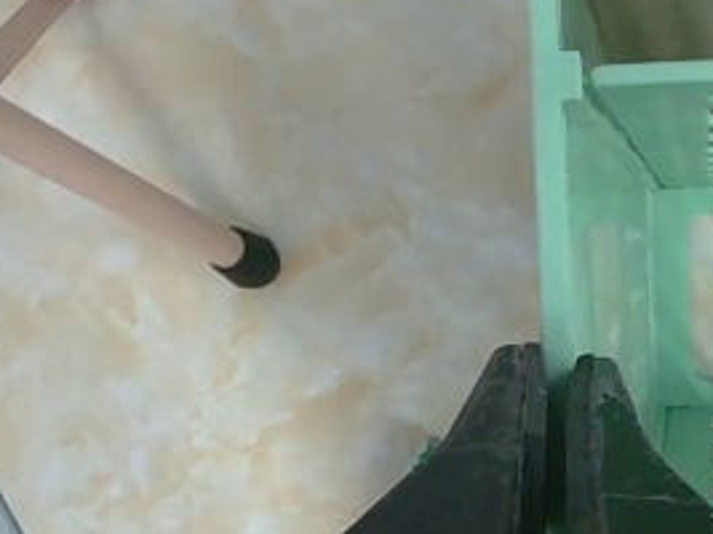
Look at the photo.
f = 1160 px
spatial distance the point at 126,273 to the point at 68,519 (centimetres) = 9.8
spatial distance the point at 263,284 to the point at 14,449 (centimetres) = 12.1
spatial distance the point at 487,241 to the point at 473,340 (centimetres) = 3.6
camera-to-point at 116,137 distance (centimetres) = 46.2
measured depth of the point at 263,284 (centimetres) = 44.2
